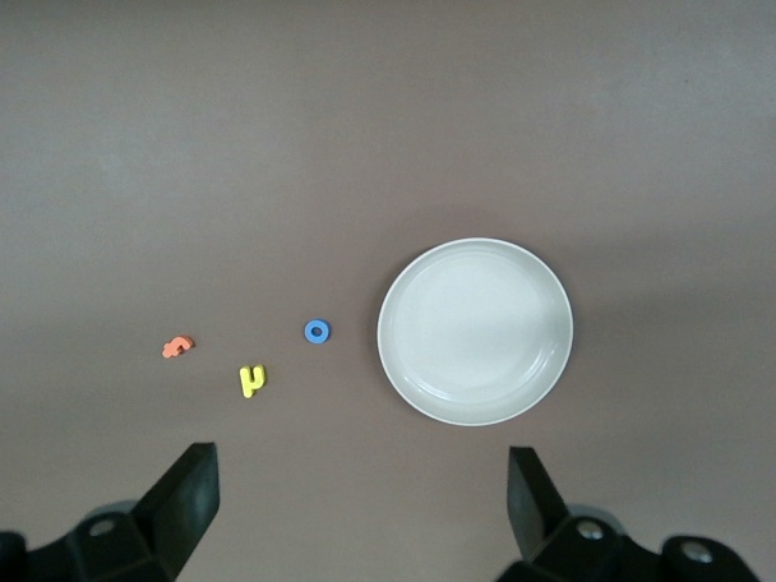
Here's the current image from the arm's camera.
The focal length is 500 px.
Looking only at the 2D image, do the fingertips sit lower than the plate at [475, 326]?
yes

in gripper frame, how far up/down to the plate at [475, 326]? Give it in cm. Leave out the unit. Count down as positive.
3.2

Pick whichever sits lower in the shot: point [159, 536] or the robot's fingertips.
point [159, 536]

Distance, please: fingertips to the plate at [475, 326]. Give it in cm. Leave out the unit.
36.6

